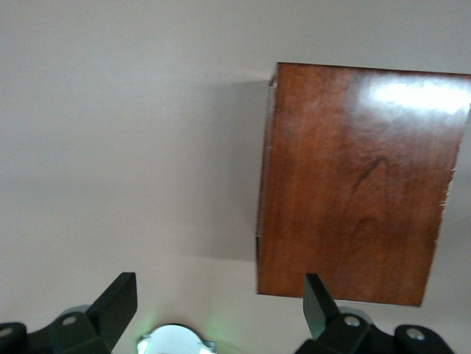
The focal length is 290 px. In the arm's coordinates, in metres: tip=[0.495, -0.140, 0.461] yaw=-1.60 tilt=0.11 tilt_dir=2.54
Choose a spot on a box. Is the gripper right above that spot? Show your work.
Box: at (353, 184)
Where the gripper would land: (246, 169)
Error right in the image ≈ 0.159 m
Error up in the image ≈ 0.008 m (measured in the arm's xy plane; from this camera angle, the point appears below the landing spot)
Image right, in the arm's axes = (cos(yaw), sin(yaw)) = (cos(-1.60), sin(-1.60)) = (-0.029, -1.000)
Image up, in the arm's axes = (-sin(yaw), cos(yaw)) = (1.000, -0.029)
Move = error right × image right + error up × image up = 0.159 × (-0.029, -1.000) + 0.008 × (1.000, -0.029) = (0.003, -0.159) m
New position = tip + move = (0.495, -0.140) + (0.003, -0.159) = (0.498, -0.299) m
Distance to move = √(0.003² + (-0.159)²) = 0.159 m
Lined up (within 0.02 m)? 0.159 ≥ 0.02, so no
